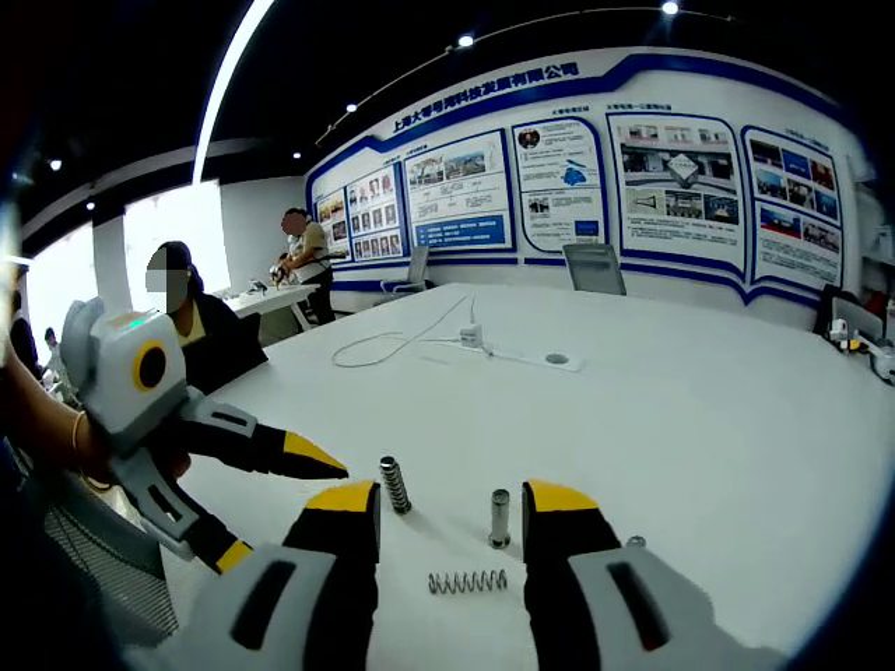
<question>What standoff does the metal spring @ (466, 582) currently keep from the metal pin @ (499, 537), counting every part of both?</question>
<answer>22 millimetres</answer>
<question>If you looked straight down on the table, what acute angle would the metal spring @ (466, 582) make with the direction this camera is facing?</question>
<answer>88°</answer>
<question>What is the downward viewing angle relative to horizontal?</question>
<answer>19°</answer>
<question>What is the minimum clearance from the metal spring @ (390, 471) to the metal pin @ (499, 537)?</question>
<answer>72 millimetres</answer>
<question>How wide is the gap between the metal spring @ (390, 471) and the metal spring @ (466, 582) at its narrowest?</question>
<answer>69 millimetres</answer>
